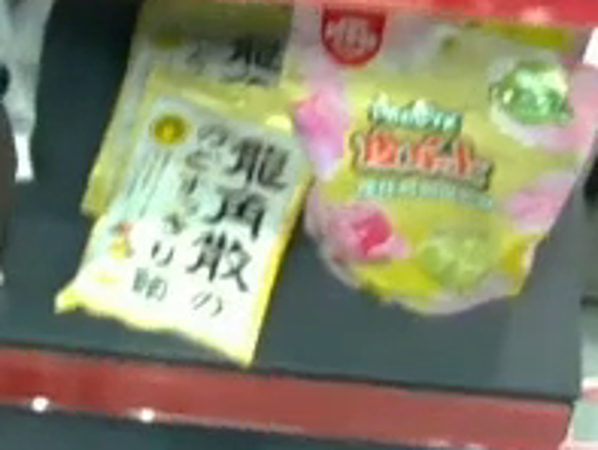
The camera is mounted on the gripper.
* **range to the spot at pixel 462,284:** 0.62 meters
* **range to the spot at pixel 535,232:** 0.58 meters
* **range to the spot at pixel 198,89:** 0.70 meters
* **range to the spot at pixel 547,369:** 0.63 meters
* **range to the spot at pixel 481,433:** 0.65 meters
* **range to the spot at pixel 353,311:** 0.65 meters
